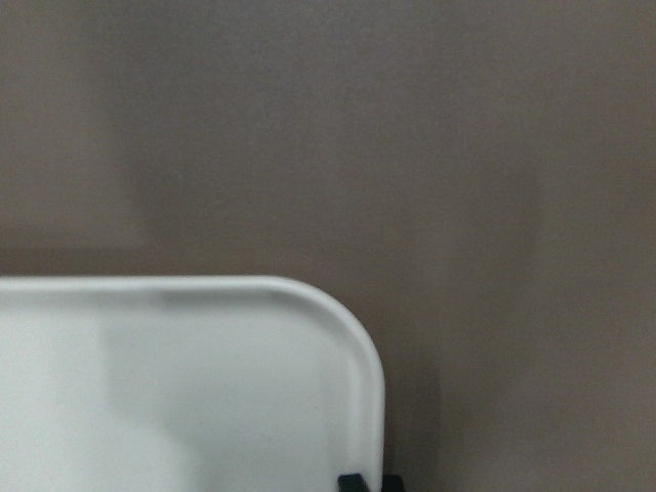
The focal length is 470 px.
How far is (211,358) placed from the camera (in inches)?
5.66

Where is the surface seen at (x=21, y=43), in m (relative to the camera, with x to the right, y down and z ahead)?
(-0.084, -0.055, 0.129)

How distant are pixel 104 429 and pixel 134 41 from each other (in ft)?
0.38

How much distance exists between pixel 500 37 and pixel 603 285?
0.08 metres

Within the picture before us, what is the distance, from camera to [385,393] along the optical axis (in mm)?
149

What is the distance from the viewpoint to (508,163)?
136mm

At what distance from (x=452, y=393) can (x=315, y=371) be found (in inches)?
1.73

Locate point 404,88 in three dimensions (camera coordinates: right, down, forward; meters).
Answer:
(0.021, -0.043, 0.132)

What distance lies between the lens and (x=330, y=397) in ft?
0.48

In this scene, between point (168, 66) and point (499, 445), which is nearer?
point (168, 66)

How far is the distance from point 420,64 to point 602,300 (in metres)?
0.09

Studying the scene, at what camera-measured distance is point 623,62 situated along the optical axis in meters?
0.13

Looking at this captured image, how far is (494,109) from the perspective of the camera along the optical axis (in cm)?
13.3

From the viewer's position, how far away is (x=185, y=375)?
0.473 feet

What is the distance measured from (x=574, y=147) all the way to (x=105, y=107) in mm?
133

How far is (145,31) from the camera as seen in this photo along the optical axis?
0.13 meters

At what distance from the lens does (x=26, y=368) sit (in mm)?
142

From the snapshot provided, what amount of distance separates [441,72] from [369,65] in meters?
0.02

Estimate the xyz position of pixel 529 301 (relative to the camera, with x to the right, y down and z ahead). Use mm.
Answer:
(61, 17, 144)

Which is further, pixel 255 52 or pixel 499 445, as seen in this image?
pixel 499 445
